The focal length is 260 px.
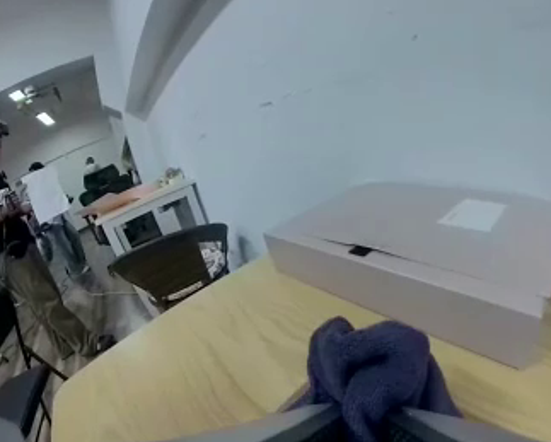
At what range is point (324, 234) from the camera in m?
0.284

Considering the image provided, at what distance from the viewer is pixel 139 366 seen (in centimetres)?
26.8

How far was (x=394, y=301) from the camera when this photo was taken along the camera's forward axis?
0.193 meters

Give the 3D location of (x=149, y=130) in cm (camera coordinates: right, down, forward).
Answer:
(-122.3, -87.2, 256.0)

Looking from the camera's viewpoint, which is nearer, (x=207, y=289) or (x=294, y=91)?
(x=207, y=289)

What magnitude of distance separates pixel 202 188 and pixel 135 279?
0.679 m

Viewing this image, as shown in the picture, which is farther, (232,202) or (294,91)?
(232,202)

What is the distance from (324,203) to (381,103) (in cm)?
20.9

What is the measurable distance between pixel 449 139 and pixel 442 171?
0.174ft

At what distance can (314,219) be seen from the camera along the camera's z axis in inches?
13.39

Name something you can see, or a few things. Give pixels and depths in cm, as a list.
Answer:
- flat cardboard box (429, 260): 17.8 cm
- bunched dark blue cloth (371, 376): 8.3 cm

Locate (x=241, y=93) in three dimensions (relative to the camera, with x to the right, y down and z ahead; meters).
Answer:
(-0.119, -0.394, 0.828)

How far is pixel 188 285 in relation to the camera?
3.770ft

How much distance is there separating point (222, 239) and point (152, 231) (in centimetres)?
231.2

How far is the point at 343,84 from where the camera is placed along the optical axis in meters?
0.477

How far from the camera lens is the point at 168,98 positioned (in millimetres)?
1608

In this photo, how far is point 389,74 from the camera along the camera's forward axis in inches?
15.14

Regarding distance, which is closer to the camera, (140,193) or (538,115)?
(538,115)
